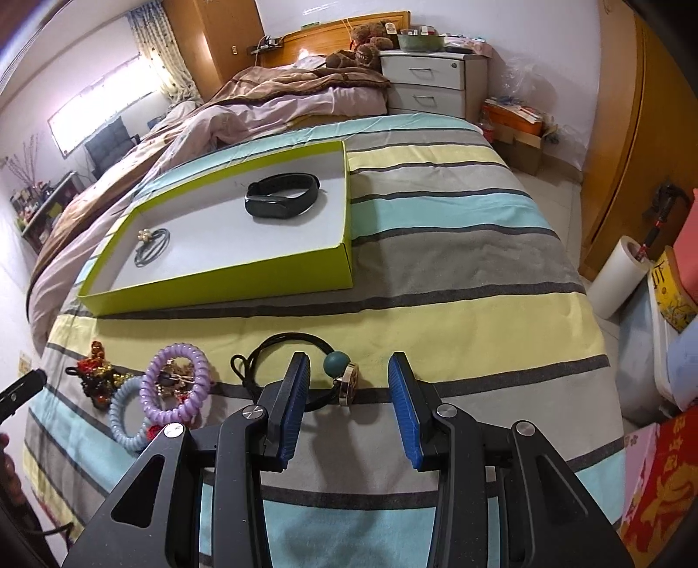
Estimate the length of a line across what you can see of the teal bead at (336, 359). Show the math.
Physical span ≈ 1.3 cm
Edge pixels: (328, 376), (341, 351)
Span in pixels = √((341 - 328)² + (376 - 351)²) = 28 px
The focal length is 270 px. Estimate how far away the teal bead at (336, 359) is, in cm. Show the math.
Depth = focal length · physical span / span in pixels = 270 · 1.3 / 28 = 12.5 cm
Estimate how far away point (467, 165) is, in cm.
22.2
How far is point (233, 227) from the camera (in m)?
0.218
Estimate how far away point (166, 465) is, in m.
0.049
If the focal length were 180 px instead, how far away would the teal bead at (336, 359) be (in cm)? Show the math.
Depth = focal length · physical span / span in pixels = 180 · 1.3 / 28 = 8.4 cm
